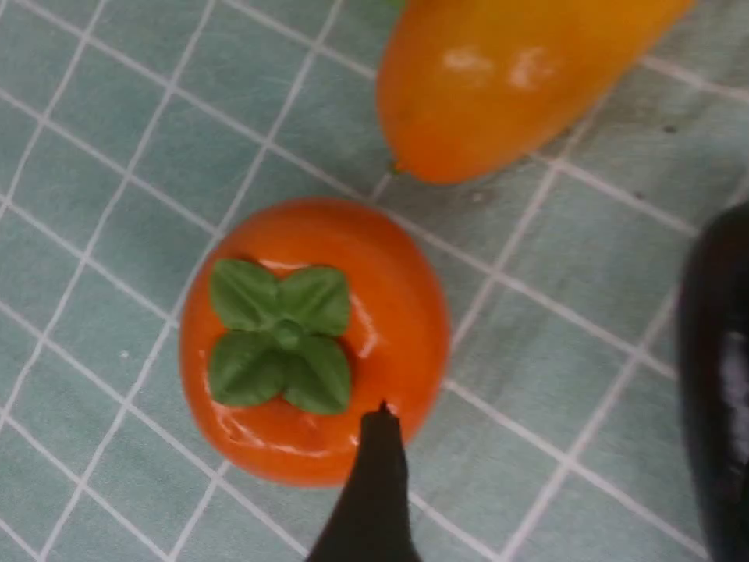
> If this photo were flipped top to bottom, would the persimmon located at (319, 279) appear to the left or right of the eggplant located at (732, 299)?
left
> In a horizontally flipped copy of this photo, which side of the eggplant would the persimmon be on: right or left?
right
